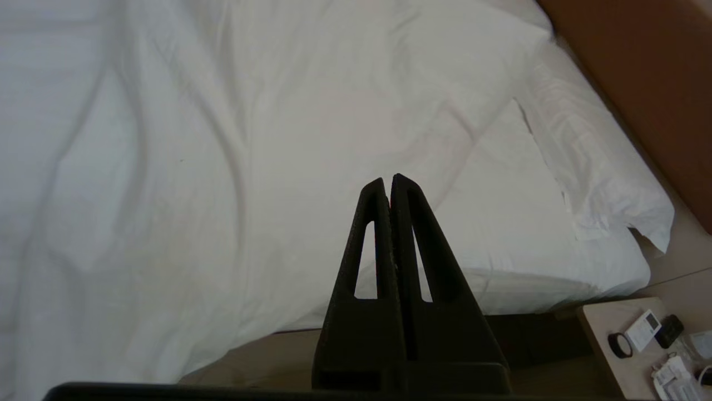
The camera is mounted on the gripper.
From where this photo was taken, how far away is the bedside table seen at (607, 322)?
[1] 0.577 meters [2] 0.878 meters
-> 2
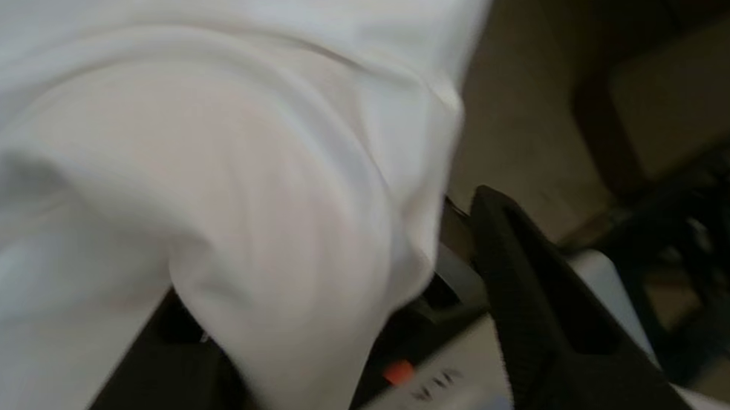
From where this photo was taken, how far away is point (653, 216)?
[1] 0.529 meters [2] 0.283 meters
-> 1
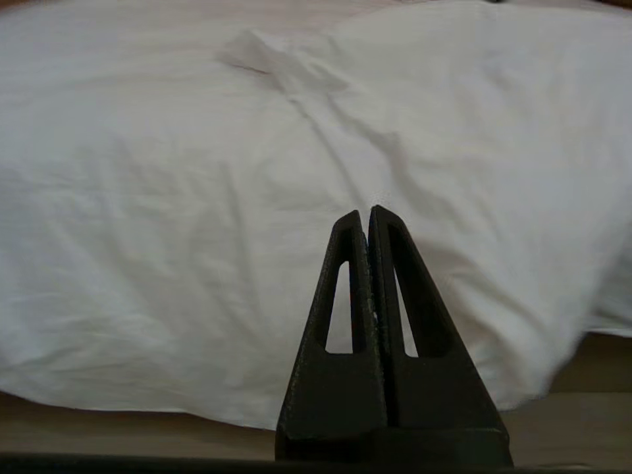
From where this photo was taken, how far away is the hanging duvet seen at (169, 196)?
[1] 1.062 meters [2] 0.546 meters
-> 2
